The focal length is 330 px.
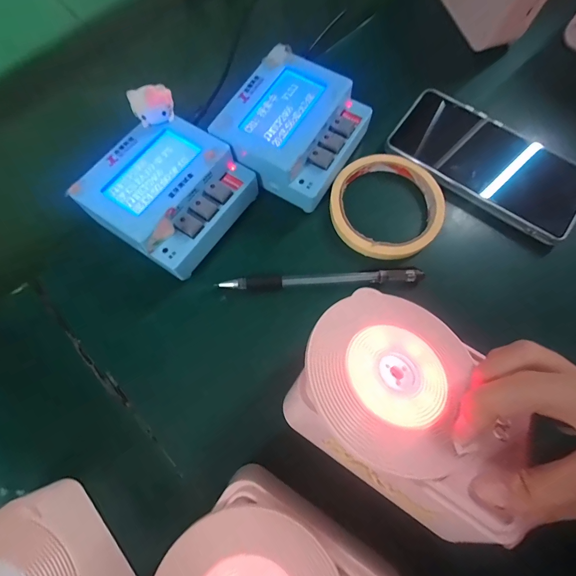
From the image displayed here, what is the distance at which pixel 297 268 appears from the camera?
0.876 feet

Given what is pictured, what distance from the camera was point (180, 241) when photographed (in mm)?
241

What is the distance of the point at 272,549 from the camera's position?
172mm

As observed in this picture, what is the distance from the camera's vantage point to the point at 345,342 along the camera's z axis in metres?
0.19

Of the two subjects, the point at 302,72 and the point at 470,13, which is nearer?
the point at 302,72

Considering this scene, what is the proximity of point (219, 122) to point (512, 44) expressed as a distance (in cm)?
32.0

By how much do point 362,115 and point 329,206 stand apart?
80 mm

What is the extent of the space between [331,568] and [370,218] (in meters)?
0.25

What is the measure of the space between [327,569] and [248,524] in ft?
0.15

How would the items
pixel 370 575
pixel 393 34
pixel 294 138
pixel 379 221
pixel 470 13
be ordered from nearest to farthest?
pixel 370 575 → pixel 294 138 → pixel 379 221 → pixel 470 13 → pixel 393 34

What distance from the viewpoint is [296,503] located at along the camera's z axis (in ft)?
0.66

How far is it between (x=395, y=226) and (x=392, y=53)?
256 millimetres

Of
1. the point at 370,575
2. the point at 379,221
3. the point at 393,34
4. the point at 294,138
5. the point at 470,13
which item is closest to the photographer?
the point at 370,575

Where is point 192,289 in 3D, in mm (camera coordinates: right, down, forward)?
(-77, 1, 263)

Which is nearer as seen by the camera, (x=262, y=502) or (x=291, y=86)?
(x=262, y=502)

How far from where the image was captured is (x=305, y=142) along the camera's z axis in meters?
0.25

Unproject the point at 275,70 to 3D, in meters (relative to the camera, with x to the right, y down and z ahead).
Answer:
(-0.011, -0.179, 0.268)

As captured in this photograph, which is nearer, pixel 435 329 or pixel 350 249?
pixel 435 329

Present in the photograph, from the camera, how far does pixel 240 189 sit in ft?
0.84

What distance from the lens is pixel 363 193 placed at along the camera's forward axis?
11.71 inches

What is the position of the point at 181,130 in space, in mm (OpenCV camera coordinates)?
(-84, -124, 257)

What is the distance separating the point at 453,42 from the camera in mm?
335

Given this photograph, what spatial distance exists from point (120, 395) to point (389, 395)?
19.1 centimetres
